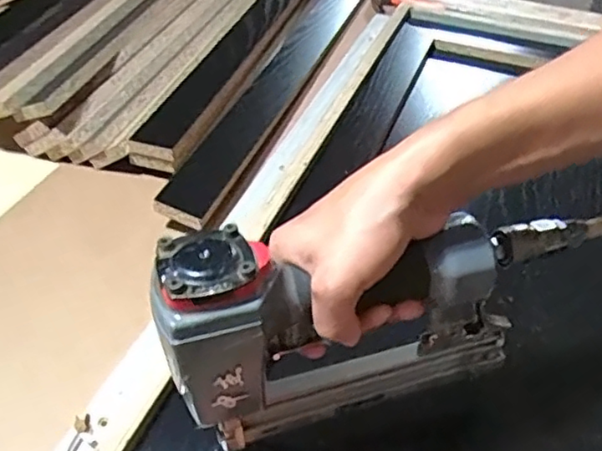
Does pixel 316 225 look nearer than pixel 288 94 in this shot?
Yes

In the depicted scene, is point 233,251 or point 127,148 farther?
point 127,148

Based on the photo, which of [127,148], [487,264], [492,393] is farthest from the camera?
[127,148]

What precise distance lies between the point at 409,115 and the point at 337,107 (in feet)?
0.543

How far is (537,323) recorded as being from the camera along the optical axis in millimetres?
514

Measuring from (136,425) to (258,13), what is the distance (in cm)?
64.7

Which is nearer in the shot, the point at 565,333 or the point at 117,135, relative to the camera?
the point at 565,333

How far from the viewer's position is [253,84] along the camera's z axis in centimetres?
78.6

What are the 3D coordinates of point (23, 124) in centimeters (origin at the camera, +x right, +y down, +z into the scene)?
(-31.3, -11.5, 69.7)

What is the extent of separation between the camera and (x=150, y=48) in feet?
2.612

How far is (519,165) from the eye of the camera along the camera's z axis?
0.330 meters

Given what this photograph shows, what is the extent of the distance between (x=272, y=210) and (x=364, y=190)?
0.890 feet

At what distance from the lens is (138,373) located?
47.6 centimetres

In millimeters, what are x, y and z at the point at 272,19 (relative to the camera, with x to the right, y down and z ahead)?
(-40, -298, 891)

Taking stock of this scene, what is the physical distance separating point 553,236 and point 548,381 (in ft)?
0.547

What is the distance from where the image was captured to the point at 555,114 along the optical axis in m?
0.317

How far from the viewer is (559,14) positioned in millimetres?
979

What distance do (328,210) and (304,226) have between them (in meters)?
0.018

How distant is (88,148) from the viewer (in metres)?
0.678

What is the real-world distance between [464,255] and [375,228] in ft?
0.229

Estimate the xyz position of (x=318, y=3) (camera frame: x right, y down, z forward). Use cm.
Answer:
(2.8, -35.0, 97.2)

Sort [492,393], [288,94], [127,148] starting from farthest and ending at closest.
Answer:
[288,94] > [127,148] > [492,393]

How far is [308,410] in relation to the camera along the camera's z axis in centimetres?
40.6
